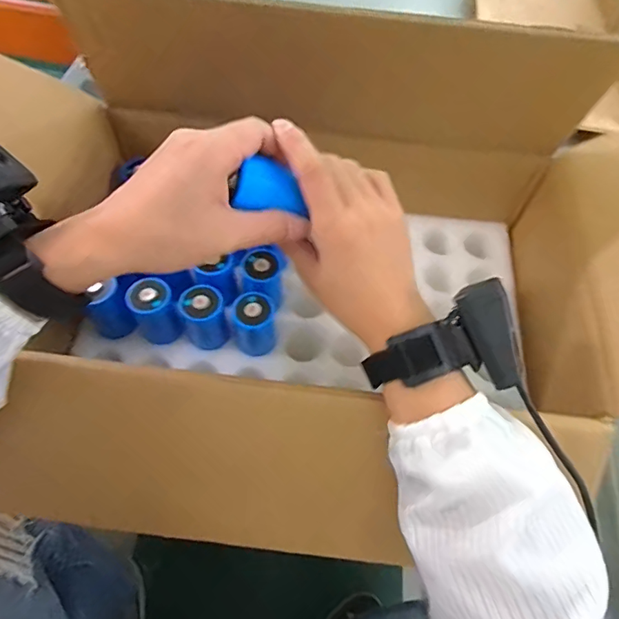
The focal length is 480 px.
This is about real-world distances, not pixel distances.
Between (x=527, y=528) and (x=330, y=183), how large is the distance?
0.238 metres

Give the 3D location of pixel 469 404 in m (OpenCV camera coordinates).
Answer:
(0.104, 0.062, 0.314)

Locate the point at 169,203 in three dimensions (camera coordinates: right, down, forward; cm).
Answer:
(-8.1, -6.2, 28.3)

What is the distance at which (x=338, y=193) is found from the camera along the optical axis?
12.32 inches

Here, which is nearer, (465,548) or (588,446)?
(465,548)

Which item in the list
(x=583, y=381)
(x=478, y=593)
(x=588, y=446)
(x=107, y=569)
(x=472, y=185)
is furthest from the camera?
(x=107, y=569)

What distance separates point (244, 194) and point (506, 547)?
0.262m

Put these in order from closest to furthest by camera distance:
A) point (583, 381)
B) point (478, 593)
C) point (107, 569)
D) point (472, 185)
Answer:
point (478, 593) → point (583, 381) → point (472, 185) → point (107, 569)

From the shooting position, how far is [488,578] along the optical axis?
27.7 centimetres

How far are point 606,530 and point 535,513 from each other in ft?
3.436

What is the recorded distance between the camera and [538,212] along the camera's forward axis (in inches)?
21.05

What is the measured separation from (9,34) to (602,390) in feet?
3.924

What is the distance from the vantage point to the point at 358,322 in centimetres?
32.3

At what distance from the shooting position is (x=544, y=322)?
47.4 centimetres

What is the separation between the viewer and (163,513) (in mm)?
383

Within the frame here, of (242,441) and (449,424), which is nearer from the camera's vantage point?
(449,424)

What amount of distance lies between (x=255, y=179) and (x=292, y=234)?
0.044 meters

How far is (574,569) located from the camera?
0.273 metres

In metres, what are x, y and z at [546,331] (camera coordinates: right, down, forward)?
(0.230, 0.021, 0.470)

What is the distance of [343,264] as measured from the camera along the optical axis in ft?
1.040

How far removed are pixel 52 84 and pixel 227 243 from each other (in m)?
0.307

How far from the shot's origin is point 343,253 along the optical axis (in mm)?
313

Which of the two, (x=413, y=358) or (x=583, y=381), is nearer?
(x=413, y=358)
